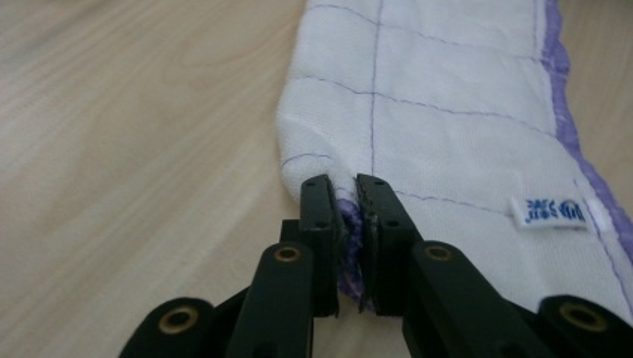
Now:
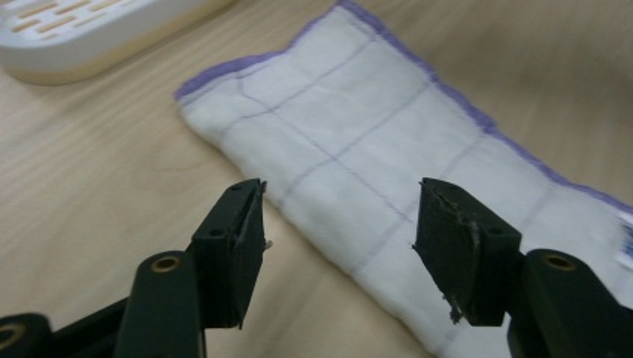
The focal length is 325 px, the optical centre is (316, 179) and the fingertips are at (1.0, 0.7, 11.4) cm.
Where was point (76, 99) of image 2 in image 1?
[90, 3]
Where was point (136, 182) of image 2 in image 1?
[166, 78]
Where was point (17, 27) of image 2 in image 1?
out of view
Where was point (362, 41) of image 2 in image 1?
out of view
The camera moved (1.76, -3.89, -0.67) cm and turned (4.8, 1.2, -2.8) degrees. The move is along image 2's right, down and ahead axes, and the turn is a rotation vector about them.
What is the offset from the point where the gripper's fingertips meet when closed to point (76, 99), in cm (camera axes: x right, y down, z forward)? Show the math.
Match in image 1: (90, 3)
Lens distortion: small
Corrected for the turn = (90, 3) rotated by (-4.8, -1.2, 2.8) degrees = (98, 24)
Parallax in y = 24 - 99 = -75 px
Pixels from centre = 24 - 179 = -155 px
Depth = (focal length × move down - pixels from centre × move ahead) / parallax = (325 × (-3.89) - (-155) × (-0.67)) / (-75) = (-1264.25 - 103.85) / (-75) = -1368.1 / (-75) = 18.2 cm
Right of the camera = (x - centre x) × depth / focal length = (76 - 316) × 18.2 / 325 = -13.4 cm
Down from the camera = (y - centre y) × depth / focal length = (99 - 179) × 18.2 / 325 = -4.5 cm
From the fingertips = (right, down, depth) - fingertips = (-13.4, -4.5, 18.2) - (1.0, 0.7, 11.4) = (-14.4, -5.2, 6.8) cm
Between the fingers? no
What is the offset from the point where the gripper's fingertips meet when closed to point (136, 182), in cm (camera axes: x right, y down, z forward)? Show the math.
Match in image 1: (166, 78)
Lens distortion: small
Corrected for the turn = (166, 78) rotated by (-4.8, -1.2, 2.8) degrees = (166, 99)
Parallax in y = 99 - 182 = -83 px
Pixels from centre = 99 - 179 = -80 px
Depth = (focal length × move down - pixels from centre × move ahead) / parallax = (325 × (-3.89) - (-80) × (-0.67)) / (-83) = (-1264.25 - 53.6) / (-83) = -1317.85 / (-83) = 15.9 cm
Right of the camera = (x - centre x) × depth / focal length = (136 - 316) × 15.9 / 325 = -8.8 cm
Down from the camera = (y - centre y) × depth / focal length = (182 - 179) × 15.9 / 325 = 0.1 cm
From the fingertips = (right, down, depth) - fingertips = (-8.8, 0.1, 15.9) - (1.0, 0.7, 11.4) = (-9.8, -0.6, 4.5) cm
Between the fingers? no
